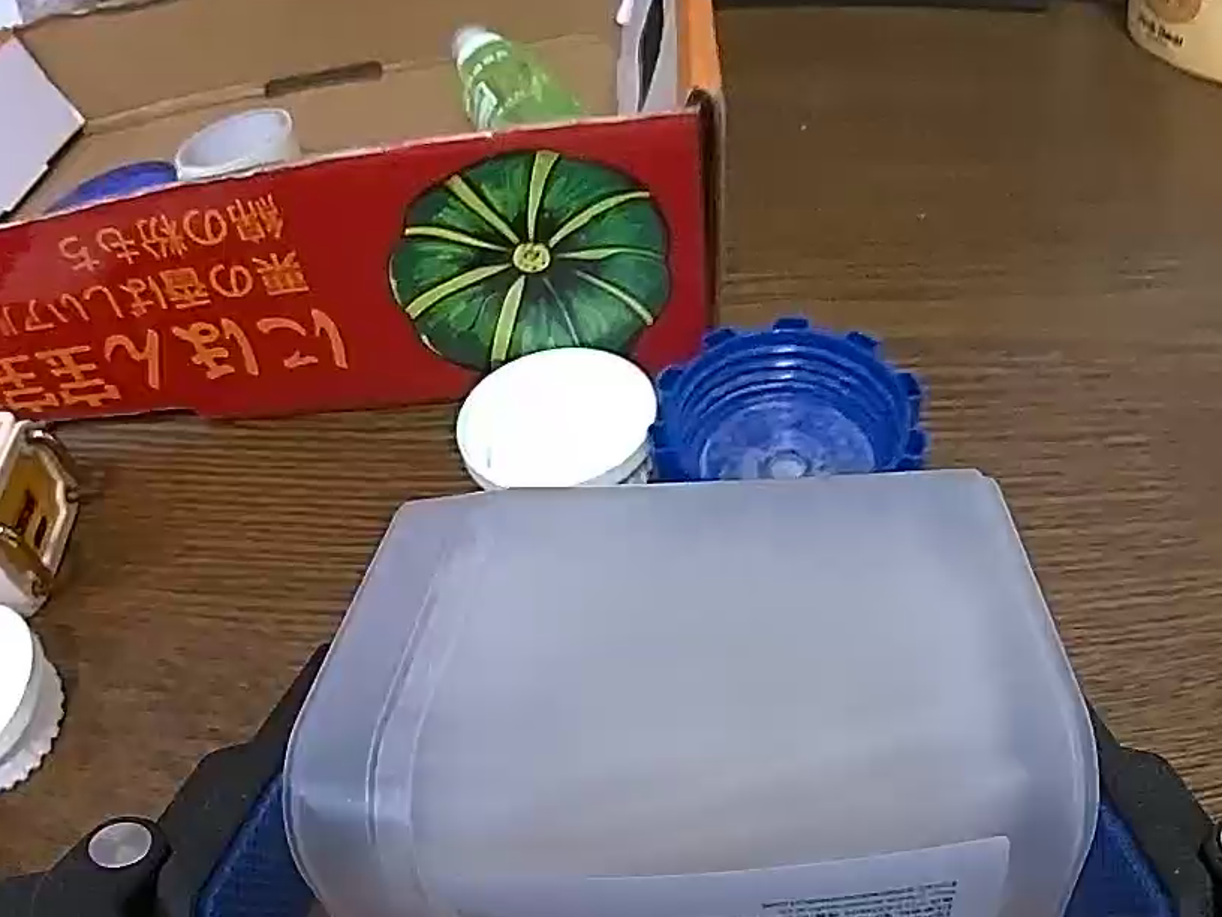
Query: How wide does the green pumpkin at (x=530, y=249) measure? Reply in plain English.
Result: Best guess: 5.7 cm.
Query: Say the depth of the green pumpkin at (x=530, y=249). Reply in plain English.
Result: It's about 17.9 cm away.
